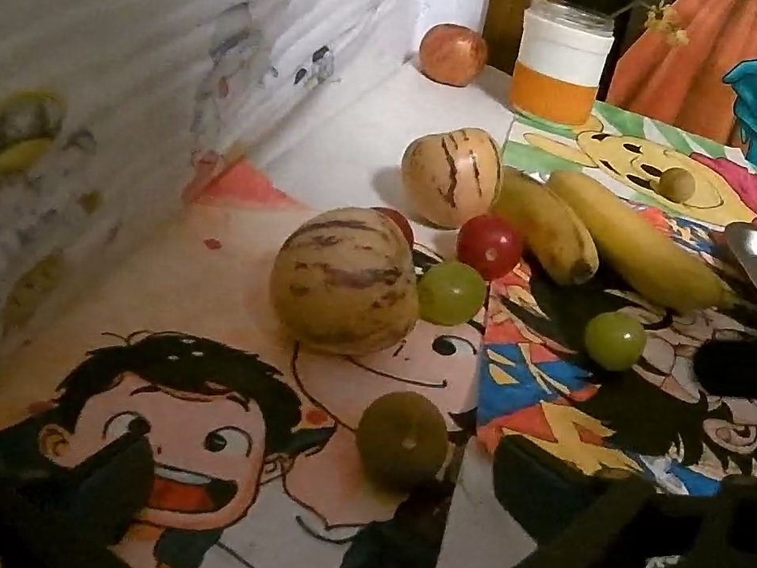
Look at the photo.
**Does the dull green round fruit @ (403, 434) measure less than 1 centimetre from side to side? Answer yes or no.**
no

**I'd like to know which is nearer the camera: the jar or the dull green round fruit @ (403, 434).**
the dull green round fruit

